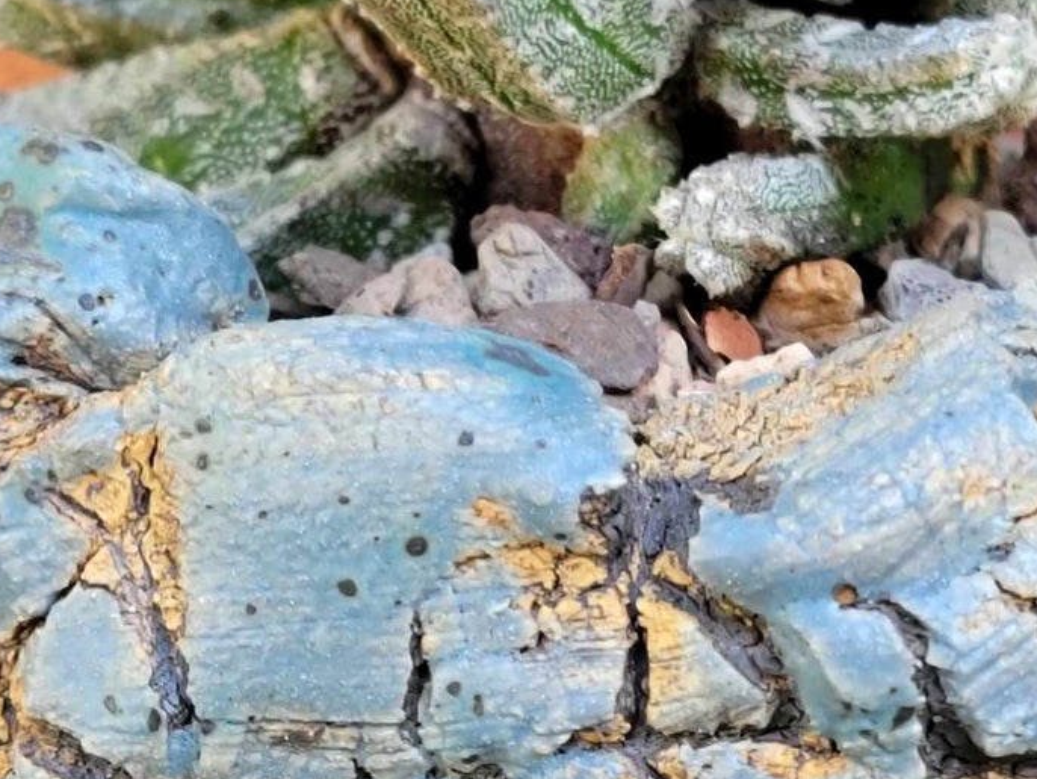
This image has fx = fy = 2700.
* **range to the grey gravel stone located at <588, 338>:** 24.0 centimeters
